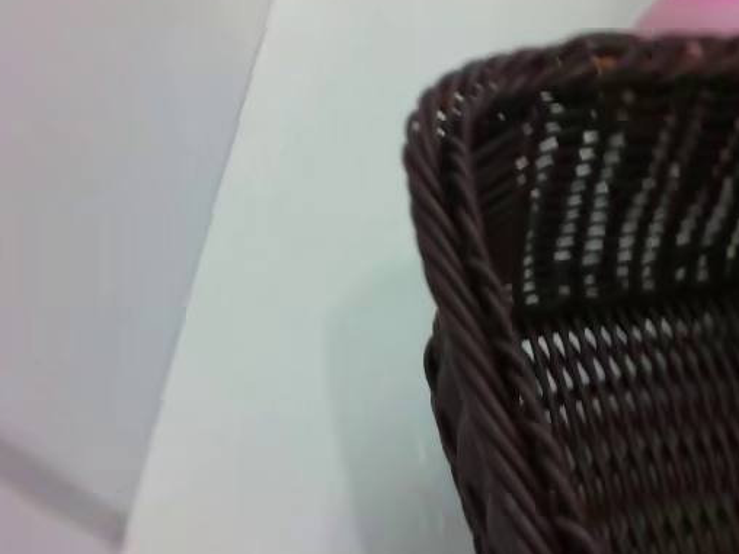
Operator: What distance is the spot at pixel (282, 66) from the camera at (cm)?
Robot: 51.0
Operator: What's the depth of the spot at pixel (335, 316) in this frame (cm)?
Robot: 43.3
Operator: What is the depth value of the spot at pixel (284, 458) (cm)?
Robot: 40.2
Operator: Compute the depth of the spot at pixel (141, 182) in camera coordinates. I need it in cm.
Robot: 42.3
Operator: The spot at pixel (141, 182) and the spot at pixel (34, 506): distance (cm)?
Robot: 15.6
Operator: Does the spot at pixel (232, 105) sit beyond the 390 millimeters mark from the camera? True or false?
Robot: True
